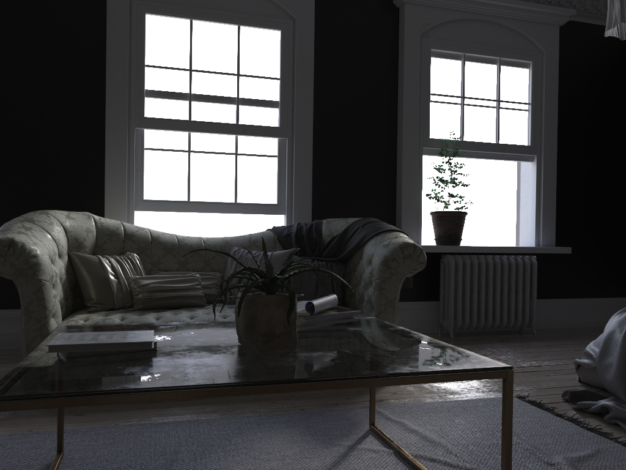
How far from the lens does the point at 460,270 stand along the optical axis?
5.32 m

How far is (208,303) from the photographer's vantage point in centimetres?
411

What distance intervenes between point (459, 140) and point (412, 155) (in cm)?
58

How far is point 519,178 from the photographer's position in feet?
20.6

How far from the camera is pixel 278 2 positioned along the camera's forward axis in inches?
198

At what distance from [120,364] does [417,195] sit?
4253 mm

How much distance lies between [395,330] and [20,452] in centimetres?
170

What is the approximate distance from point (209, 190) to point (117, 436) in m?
2.80

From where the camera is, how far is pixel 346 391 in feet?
11.2

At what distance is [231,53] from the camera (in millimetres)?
4965

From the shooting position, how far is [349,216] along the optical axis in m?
5.39

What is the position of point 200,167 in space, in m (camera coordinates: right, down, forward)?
(-1.03, -0.72, 4.95)

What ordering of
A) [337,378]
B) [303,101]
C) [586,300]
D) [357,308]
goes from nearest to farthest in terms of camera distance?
1. [337,378]
2. [357,308]
3. [303,101]
4. [586,300]

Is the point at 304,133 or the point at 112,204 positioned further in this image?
the point at 304,133

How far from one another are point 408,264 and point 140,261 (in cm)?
198

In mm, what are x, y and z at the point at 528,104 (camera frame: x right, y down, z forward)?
(2332, -1523, 5864)

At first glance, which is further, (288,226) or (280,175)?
(280,175)

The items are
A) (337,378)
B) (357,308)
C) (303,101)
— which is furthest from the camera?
(303,101)

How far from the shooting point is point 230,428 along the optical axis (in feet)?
8.80

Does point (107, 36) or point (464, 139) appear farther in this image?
point (464, 139)

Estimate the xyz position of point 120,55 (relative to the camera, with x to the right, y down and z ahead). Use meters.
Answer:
(-1.65, -1.63, 4.65)

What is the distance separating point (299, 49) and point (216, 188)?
1.52 m

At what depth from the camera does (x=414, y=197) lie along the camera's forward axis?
5.44 meters
